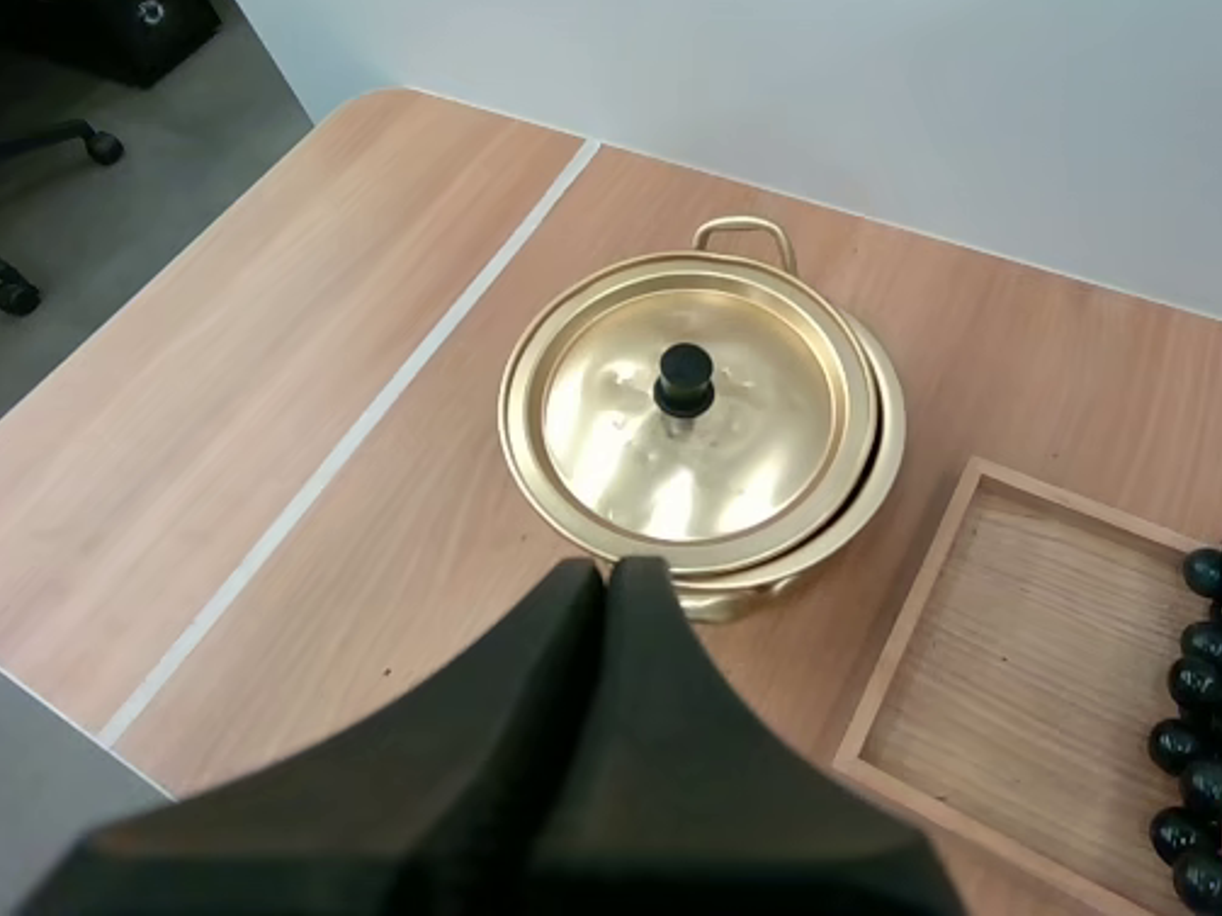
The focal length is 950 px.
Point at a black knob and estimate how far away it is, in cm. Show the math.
Position in the image: (686, 392)
Edge pixels: (683, 343), (683, 416)
Apparent size = 416 - 343 = 73 px
Real size ≈ 3.2 cm
Depth = focal length × real size / apparent size = 950 × 3.2 / 73 = 41.6 cm
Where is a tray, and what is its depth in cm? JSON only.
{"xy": [1014, 698], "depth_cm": 39.7}
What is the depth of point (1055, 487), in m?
0.438
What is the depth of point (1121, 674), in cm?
39.8
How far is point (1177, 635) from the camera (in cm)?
40.4
